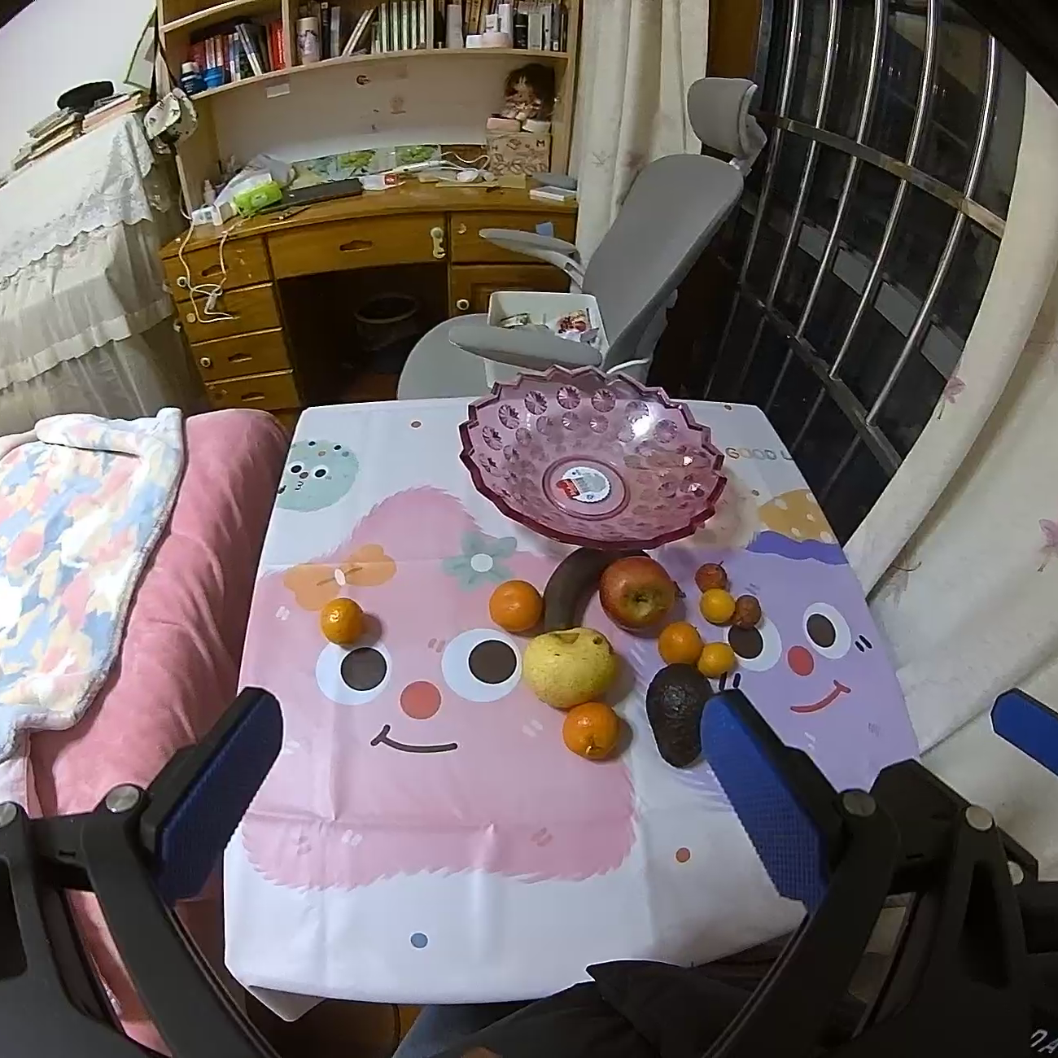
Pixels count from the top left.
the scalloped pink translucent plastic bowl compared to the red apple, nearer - The red apple.
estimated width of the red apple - 62 mm.
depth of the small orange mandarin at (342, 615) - 413 mm.
